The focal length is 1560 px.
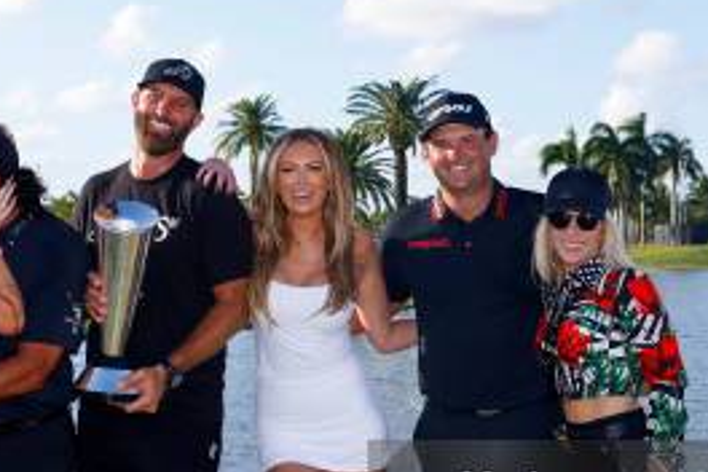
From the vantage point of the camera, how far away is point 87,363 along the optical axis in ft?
18.9

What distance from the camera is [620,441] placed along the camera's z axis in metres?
5.45

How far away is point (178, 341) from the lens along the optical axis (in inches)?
232

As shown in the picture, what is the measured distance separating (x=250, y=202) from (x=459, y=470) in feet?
4.29

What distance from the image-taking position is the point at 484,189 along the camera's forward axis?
241 inches

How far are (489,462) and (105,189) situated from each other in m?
1.82

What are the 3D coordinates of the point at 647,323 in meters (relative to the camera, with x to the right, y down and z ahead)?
(1.00, 0.30, 5.40)

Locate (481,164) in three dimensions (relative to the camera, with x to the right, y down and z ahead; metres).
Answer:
(0.49, -0.27, 6.10)

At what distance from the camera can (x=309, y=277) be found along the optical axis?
586 centimetres

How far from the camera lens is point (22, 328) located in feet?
17.1

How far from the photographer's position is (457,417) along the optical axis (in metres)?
6.00

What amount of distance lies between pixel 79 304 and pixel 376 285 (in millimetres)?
1184

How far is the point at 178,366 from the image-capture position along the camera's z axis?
5704mm

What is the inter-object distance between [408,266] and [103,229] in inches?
48.1

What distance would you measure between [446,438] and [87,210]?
5.42 ft

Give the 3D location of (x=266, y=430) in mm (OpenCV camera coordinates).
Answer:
(-330, 738, 5888)

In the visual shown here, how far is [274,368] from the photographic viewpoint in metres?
5.89

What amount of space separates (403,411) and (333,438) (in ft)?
93.6
